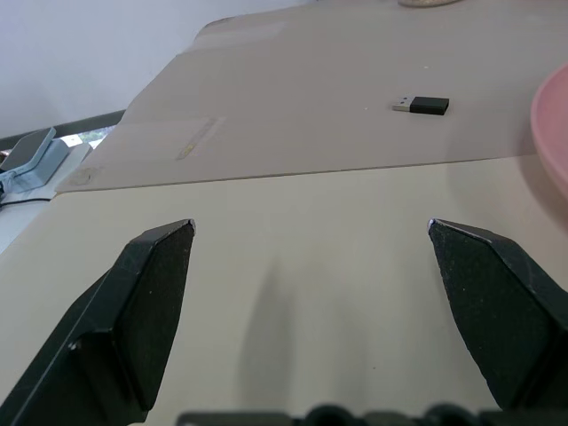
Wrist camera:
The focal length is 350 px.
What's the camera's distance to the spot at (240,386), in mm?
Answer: approximately 132 millimeters
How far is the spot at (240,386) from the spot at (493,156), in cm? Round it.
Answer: approximately 17 centimeters
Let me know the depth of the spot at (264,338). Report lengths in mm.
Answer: approximately 144 millimeters
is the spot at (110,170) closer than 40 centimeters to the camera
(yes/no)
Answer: yes
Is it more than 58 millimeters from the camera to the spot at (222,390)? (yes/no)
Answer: yes
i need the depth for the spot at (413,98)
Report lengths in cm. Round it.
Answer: approximately 26 centimeters
